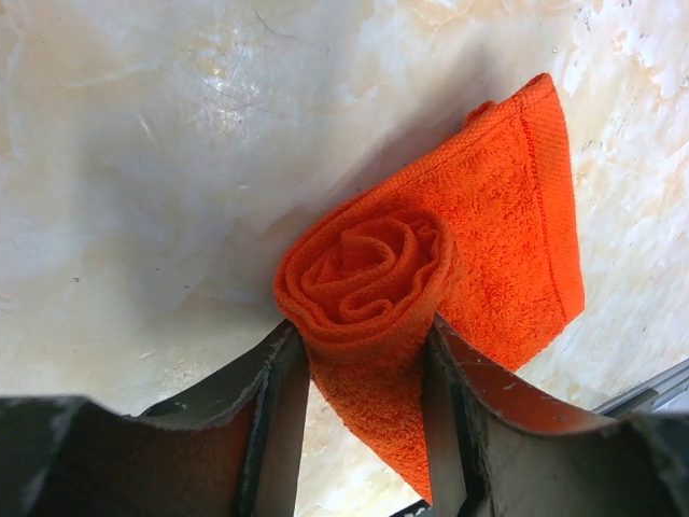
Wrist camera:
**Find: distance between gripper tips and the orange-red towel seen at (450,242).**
approx. 3.9 cm

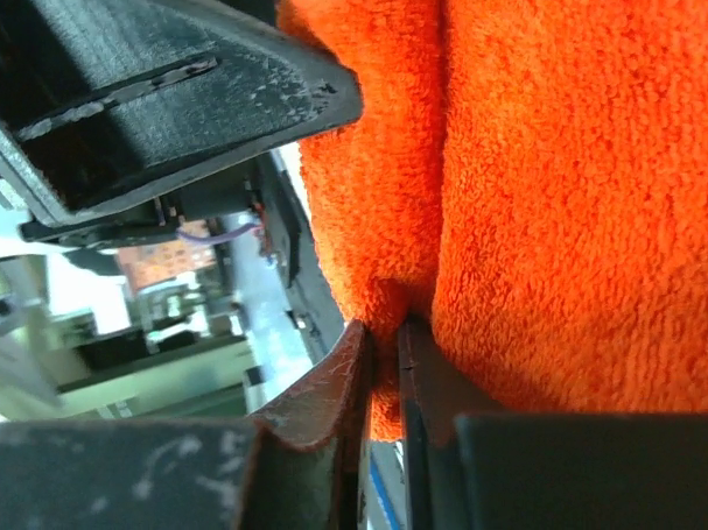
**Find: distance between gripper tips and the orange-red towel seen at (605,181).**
approx. 7.9 cm

